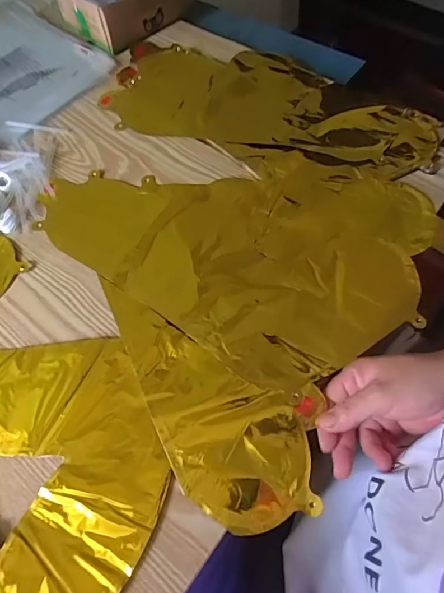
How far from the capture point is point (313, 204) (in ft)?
1.597

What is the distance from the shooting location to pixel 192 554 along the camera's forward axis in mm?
325

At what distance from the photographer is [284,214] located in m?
0.484

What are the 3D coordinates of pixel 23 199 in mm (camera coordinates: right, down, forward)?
(-236, -116, 496)

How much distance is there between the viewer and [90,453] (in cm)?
35.8

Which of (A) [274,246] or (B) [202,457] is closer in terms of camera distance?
(B) [202,457]

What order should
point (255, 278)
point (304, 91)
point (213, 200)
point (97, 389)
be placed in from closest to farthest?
point (97, 389) → point (255, 278) → point (213, 200) → point (304, 91)

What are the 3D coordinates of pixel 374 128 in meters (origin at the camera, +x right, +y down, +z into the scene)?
(0.204, -0.224, 0.551)

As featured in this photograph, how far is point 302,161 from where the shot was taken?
524mm

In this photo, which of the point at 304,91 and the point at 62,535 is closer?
the point at 62,535

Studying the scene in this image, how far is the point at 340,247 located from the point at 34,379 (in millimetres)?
337

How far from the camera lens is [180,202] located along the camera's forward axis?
1.612 ft

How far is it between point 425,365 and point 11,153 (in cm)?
54.0

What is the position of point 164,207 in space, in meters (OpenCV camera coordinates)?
(-0.067, -0.105, 0.488)

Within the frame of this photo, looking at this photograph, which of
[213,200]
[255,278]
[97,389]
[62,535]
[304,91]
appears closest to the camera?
[62,535]

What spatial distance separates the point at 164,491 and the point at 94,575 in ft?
0.239

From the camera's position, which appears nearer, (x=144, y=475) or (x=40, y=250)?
(x=144, y=475)

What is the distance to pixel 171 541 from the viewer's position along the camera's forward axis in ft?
1.082

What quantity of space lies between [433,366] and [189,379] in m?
0.202

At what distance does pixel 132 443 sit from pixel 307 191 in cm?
33.3

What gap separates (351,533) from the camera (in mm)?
349

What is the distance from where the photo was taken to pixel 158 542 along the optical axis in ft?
1.080

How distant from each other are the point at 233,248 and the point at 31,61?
1.493ft
